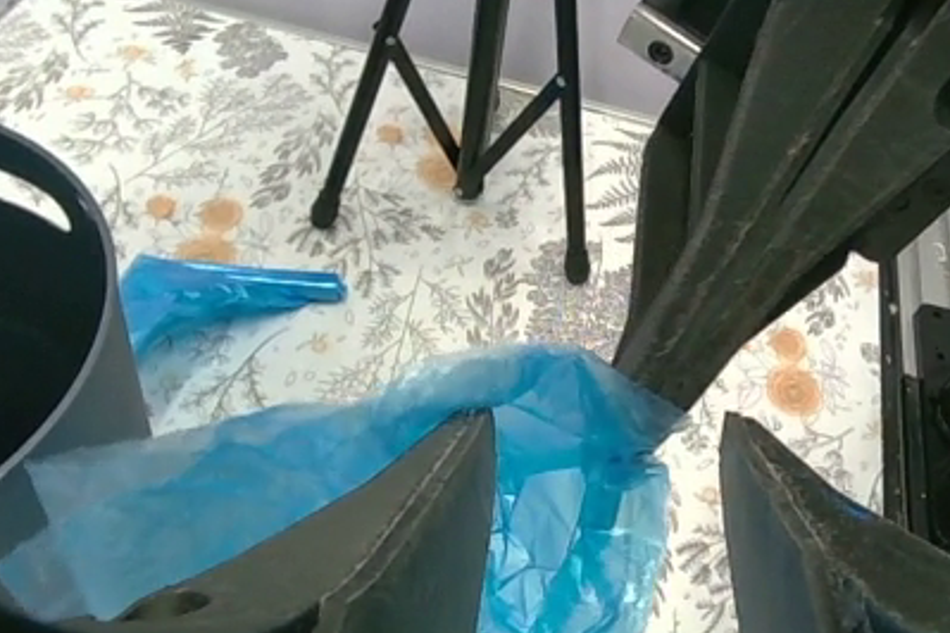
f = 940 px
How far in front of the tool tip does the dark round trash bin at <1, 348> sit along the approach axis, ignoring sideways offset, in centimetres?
Around 17.9 cm

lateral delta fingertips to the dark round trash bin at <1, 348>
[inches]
11.1 in left

